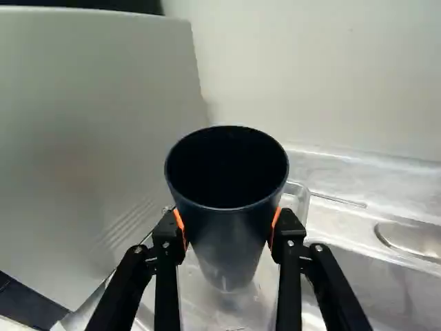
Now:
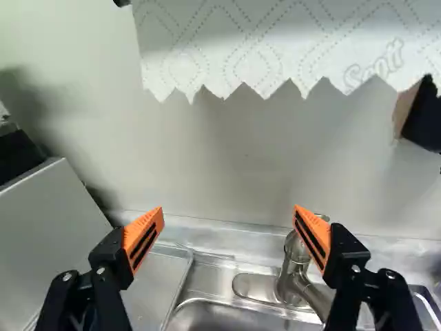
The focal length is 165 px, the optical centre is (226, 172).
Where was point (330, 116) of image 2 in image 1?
out of view
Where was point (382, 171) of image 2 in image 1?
out of view
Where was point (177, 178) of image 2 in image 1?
[319, 74]
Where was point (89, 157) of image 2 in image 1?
[200, 51]
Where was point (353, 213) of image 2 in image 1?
out of view
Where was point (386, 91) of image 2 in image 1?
out of view
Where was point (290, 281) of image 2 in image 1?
out of view
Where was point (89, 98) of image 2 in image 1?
out of view
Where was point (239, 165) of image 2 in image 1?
out of view
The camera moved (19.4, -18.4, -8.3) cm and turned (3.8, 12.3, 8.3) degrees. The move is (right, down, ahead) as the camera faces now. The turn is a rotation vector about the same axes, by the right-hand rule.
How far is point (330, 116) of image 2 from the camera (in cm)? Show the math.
Same point in image 1: out of view, so can't triangulate
Estimated depth ≈ 26.5 cm
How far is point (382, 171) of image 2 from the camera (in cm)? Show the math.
Same point in image 1: out of view, so can't triangulate
Estimated depth ≈ 29.4 cm
